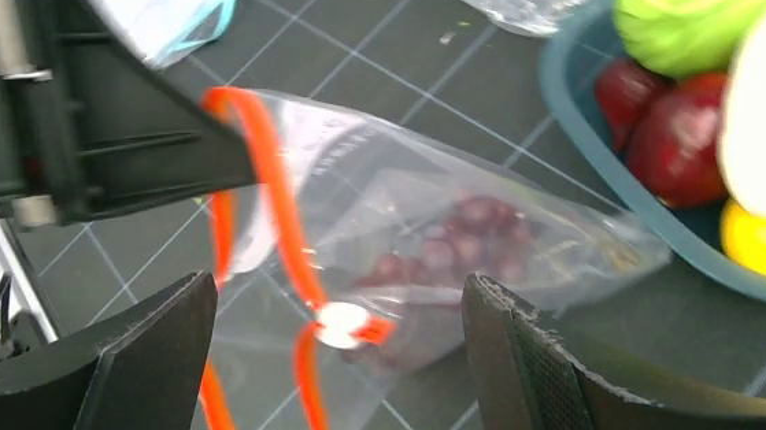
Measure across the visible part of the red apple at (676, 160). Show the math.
Real size ≈ 7.4 cm
Edges: (675, 88), (677, 207)
Apparent size = √((677 - 675)² + (207 - 88)²) = 119 px
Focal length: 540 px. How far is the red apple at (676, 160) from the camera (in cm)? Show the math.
Distance = focal length × real size / apparent size = 540 × 7.4 / 119 = 33.6 cm
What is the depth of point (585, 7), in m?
0.372
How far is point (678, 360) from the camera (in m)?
0.329
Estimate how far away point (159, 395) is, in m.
0.107
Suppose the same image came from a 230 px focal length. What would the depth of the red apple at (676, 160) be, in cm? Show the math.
Distance = focal length × real size / apparent size = 230 × 7.4 / 119 = 14.3 cm
